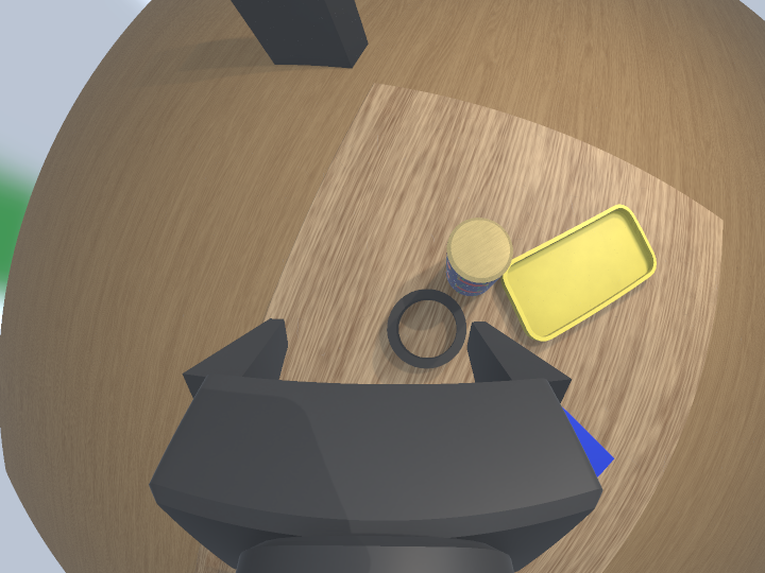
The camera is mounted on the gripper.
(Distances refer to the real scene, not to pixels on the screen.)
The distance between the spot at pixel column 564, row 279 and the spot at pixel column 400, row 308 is 22.6 cm.
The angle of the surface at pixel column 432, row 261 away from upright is 90°.
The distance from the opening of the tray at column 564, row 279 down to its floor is 1.4 cm.
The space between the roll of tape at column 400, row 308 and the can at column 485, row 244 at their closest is 1.2 cm.
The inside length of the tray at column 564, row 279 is 22.5 cm.
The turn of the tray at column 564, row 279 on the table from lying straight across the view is 25°.
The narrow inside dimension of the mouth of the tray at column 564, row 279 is 10.3 cm.
